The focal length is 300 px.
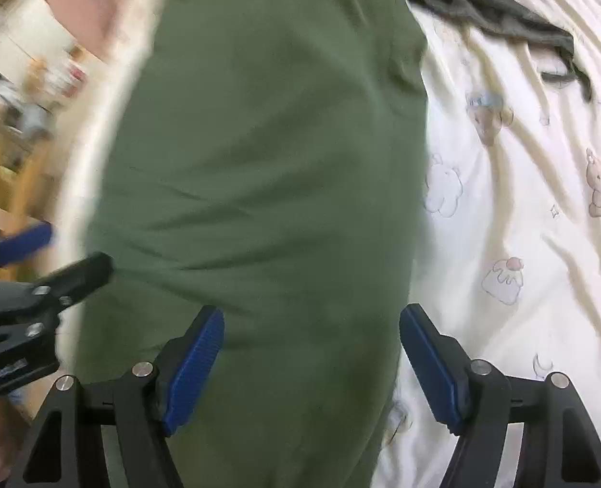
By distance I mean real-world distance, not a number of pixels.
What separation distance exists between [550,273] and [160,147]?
27.4cm

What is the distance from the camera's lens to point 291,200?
16.5 cm

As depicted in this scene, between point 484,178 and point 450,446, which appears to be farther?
point 484,178

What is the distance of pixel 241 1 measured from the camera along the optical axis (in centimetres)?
19.0

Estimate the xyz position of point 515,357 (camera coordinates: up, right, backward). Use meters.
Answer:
(-0.068, 0.123, -0.128)

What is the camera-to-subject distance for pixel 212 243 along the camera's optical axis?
6.70 inches

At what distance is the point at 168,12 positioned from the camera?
20.8 centimetres

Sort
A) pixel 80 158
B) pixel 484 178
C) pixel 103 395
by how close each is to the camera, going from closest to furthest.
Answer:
1. pixel 103 395
2. pixel 484 178
3. pixel 80 158

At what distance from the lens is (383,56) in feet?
0.577

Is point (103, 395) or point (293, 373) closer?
point (103, 395)

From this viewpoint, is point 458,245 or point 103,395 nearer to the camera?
point 103,395

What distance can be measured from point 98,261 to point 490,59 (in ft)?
1.092

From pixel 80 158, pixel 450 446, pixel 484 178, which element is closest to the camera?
pixel 450 446

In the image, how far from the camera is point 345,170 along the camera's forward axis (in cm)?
16.2

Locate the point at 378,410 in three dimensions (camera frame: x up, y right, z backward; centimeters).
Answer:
(-9.1, 4.2, -13.9)

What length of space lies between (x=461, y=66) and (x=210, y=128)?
212 mm

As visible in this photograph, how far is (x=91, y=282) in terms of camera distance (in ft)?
0.407

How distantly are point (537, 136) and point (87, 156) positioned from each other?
1.393 ft

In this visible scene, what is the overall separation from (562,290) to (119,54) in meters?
0.584

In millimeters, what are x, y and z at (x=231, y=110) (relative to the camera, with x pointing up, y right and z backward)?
(87, -46, -177)

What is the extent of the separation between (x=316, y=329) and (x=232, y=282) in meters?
0.054

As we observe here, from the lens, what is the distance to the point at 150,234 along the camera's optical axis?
0.178m

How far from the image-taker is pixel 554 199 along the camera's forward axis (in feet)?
0.482
